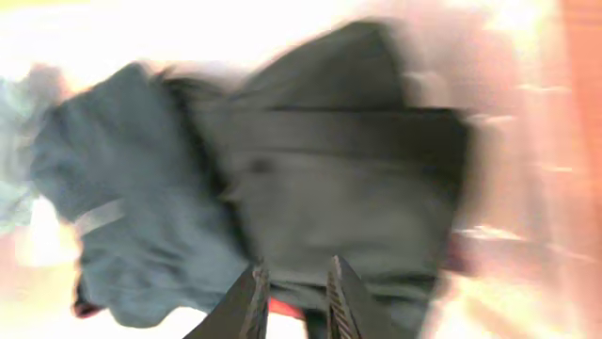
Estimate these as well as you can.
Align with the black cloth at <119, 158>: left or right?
left

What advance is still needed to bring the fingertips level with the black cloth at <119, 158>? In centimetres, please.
14.8

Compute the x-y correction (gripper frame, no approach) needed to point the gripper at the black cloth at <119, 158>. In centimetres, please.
left 14.1, down 2.1

